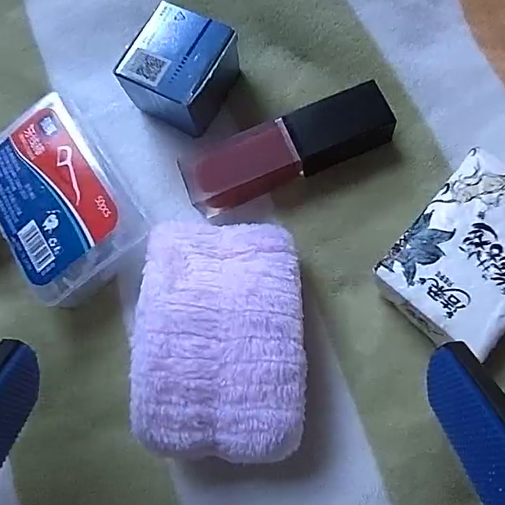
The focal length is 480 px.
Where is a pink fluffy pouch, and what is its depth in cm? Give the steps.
Position in the image: (217, 379)
Opposite edges: (132, 339), (303, 345)
Apparent size = sqrt((303 - 132)^2 + (345 - 339)^2) = 171 px
Physical size ≈ 4.9 cm
Depth = focal length * physical size / apparent size = 480 * 4.9 / 171 = 13.8 cm
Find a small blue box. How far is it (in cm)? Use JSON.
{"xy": [178, 71], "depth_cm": 16.8}
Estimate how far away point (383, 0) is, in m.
0.187
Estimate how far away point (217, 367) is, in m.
0.128
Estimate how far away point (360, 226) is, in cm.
17.0
